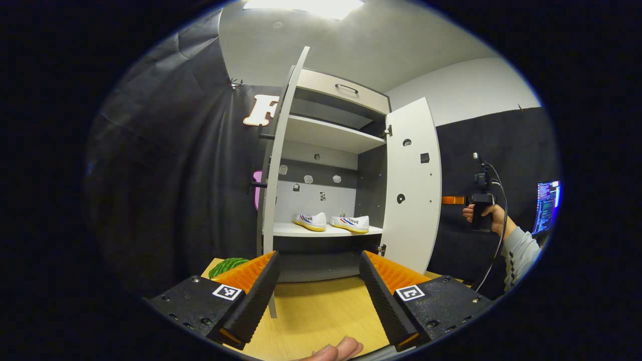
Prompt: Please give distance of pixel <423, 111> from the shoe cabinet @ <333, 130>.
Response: 37.0 cm

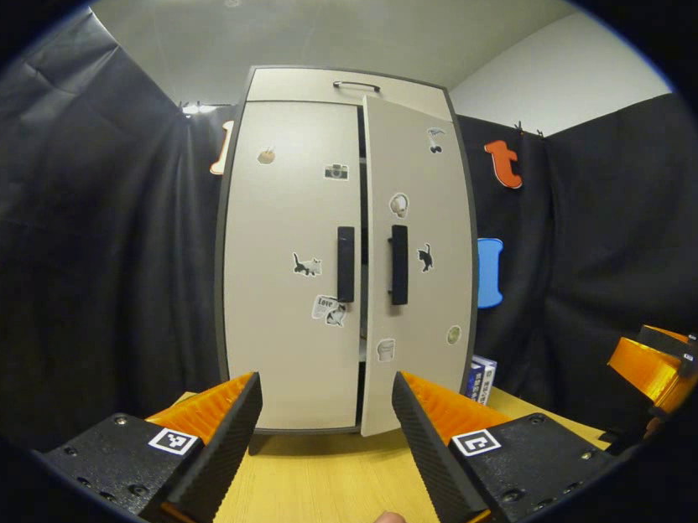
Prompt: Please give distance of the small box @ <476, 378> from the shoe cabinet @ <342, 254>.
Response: 43.4 cm

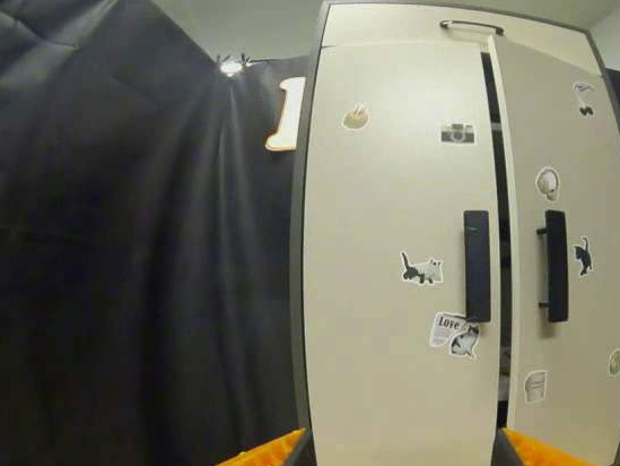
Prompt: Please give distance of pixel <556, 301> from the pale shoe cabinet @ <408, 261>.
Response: 18.2 cm

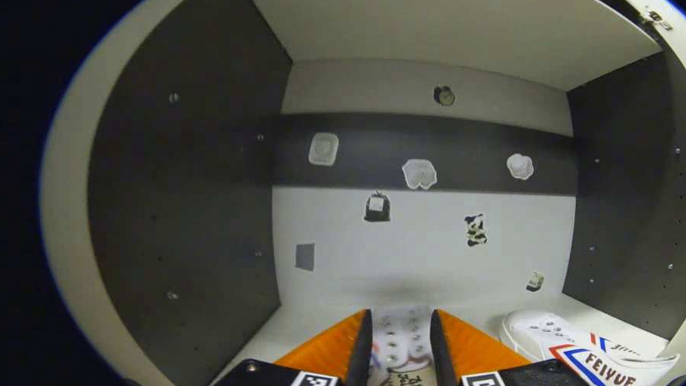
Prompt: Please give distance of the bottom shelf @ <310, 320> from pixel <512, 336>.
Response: 26.3 cm

